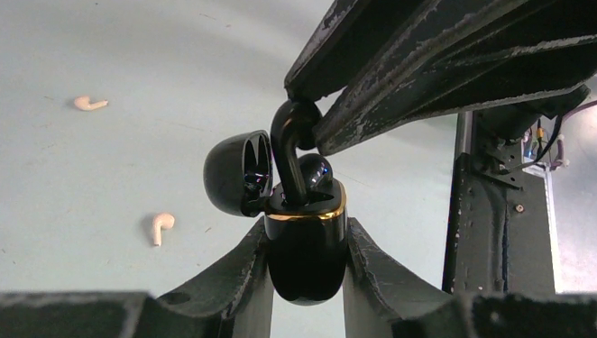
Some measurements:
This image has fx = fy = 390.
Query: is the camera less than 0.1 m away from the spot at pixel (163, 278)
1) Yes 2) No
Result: 2
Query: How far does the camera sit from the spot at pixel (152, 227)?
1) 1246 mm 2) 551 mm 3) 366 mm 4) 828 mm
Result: 3
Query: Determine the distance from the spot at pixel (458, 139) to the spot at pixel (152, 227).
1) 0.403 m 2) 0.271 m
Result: 1
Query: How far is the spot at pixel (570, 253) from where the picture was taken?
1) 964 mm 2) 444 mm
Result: 2
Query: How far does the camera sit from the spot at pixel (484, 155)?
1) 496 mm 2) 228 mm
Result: 1
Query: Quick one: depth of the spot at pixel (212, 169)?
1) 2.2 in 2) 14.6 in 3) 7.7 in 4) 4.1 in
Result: 4
